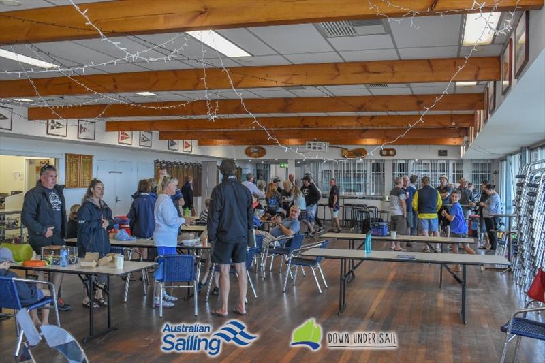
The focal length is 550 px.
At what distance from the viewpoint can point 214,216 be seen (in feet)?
18.3

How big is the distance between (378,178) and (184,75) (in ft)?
41.5

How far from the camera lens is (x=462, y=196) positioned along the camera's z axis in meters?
12.9

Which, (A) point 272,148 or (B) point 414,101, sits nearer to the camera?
(B) point 414,101

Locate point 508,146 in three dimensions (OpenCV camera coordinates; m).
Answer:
(5.01, -0.75, 11.63)

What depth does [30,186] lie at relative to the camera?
13078mm

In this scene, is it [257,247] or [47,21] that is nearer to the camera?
[47,21]

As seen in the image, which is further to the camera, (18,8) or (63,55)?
(63,55)

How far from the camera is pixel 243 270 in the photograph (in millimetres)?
5746

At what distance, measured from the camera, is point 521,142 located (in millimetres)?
10766

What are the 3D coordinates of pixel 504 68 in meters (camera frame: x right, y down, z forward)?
(2.55, -1.24, 6.03)

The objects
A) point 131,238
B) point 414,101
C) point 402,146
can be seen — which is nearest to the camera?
point 131,238

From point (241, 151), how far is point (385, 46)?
1419 cm

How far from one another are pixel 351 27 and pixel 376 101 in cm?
435

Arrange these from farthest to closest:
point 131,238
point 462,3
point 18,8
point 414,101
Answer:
point 414,101 → point 131,238 → point 18,8 → point 462,3

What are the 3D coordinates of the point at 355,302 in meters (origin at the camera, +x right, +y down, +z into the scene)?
(0.97, 1.42, 6.46)

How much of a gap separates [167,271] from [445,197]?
7947mm

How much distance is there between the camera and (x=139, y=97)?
1002 cm

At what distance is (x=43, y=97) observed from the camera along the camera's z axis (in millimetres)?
9398

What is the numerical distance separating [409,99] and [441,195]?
3.22 meters

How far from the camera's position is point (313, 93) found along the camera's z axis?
945 centimetres

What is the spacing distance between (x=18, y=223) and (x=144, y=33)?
8.58 m

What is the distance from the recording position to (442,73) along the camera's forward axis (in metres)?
6.63
